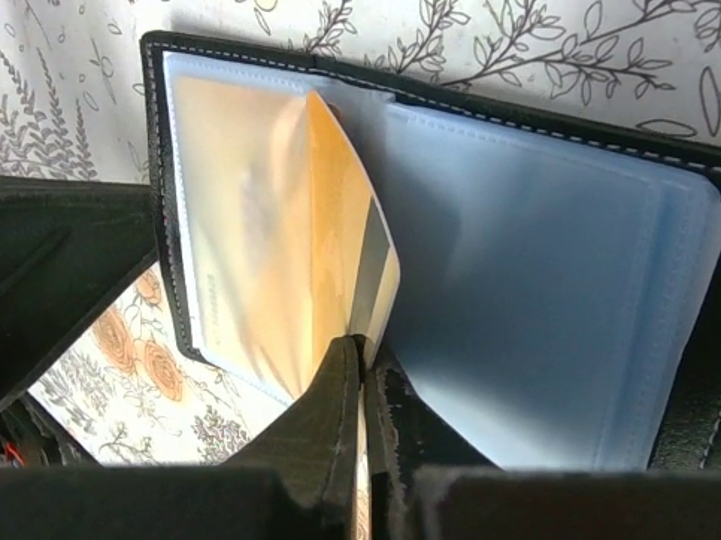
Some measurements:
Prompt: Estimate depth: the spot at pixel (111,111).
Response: Estimated at 8.5 in.

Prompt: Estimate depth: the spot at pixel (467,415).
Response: Estimated at 5.2 in.

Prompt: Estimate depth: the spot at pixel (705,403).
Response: Estimated at 3.9 in.

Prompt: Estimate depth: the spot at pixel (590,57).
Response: Estimated at 4.1 in.

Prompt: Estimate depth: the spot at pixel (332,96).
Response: Estimated at 5.5 in.

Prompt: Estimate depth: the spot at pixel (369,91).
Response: Estimated at 5.2 in.

